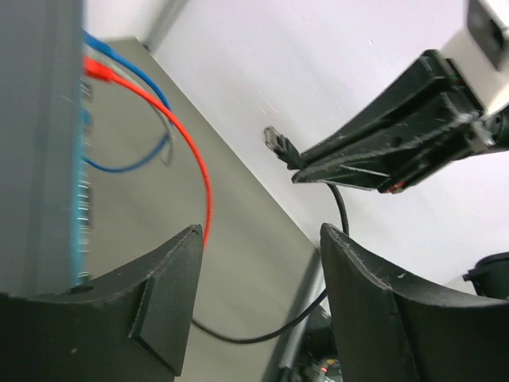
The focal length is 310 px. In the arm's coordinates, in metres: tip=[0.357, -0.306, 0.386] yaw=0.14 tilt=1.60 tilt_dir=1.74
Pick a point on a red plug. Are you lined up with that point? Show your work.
Red plug: at (98, 71)
Spot straight below the gripper: (59, 370)
Gap right in the image ≈ -0.104 m (as if seen from straight overhead; perspective puts the point's pixel right of the landing spot)
Gap up in the image ≈ 0.145 m
Image right, in the arm's axes = (cos(yaw), sin(yaw)) = (cos(0.14), sin(0.14)) = (0.990, 0.140)
Image up, in the arm's axes = (-sin(yaw), cos(yaw)) = (-0.140, 0.990)
Move = gap right × image right + gap up × image up = -0.104 × (0.990, 0.140) + 0.145 × (-0.140, 0.990) = (-0.123, 0.129) m
New position = tip + move = (0.357, -0.306) + (-0.123, 0.129) = (0.234, -0.177) m
Distance to move = √((-0.123)² + 0.129²) = 0.178 m
Lined up (within 0.02 m)? 0.178 ≥ 0.02, so no
